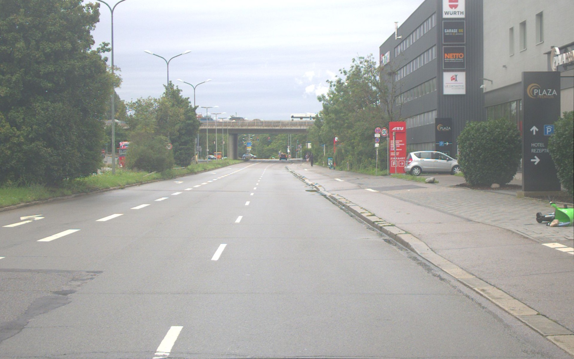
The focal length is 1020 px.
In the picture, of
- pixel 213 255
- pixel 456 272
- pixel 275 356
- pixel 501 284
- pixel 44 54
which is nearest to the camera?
pixel 275 356

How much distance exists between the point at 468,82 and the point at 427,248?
175 feet

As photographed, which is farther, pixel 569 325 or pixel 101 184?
pixel 101 184

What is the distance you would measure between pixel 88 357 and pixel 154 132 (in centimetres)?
6307

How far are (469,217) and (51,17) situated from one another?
57.2 ft

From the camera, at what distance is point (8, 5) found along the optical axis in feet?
108

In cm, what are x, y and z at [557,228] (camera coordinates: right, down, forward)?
(469, 90, 1761)

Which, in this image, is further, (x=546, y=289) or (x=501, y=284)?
(x=501, y=284)

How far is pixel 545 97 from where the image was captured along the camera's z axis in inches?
1188

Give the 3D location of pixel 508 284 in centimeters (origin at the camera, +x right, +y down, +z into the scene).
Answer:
(257, 124, 1176)

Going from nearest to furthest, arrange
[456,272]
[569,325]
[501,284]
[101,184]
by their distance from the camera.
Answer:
[569,325] < [501,284] < [456,272] < [101,184]

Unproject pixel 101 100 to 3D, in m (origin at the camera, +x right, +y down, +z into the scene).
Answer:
(-7.03, -2.87, 39.22)

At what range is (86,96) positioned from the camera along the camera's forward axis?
38193mm

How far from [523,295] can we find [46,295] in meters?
5.16

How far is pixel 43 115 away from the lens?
110ft

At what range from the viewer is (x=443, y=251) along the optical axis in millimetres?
15944

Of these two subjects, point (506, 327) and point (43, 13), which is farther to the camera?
point (43, 13)

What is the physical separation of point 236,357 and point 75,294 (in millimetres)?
4022

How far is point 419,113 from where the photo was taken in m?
73.0

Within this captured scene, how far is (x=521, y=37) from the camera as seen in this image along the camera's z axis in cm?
5429

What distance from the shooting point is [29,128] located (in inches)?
1316

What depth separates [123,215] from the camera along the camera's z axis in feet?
83.1

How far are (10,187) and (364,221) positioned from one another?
514 inches
